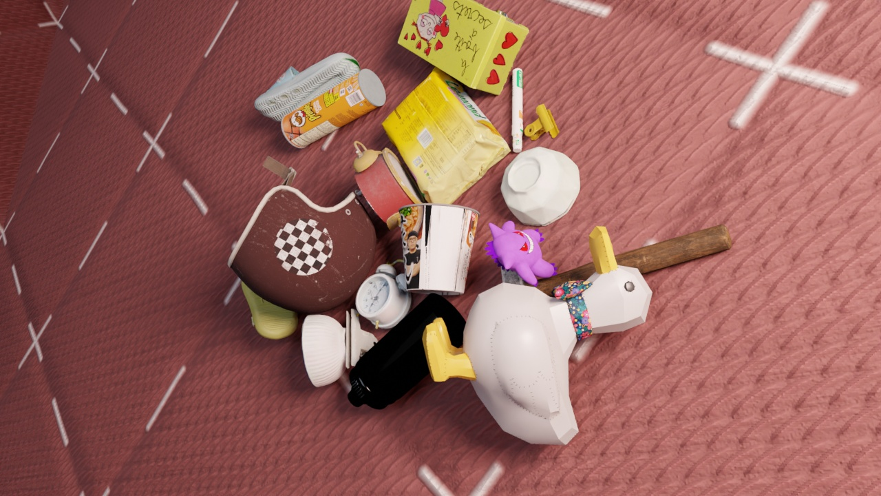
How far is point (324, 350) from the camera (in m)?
1.00
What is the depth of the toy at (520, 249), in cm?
82.7
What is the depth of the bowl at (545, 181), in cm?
90.7
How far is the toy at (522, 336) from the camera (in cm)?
74.6
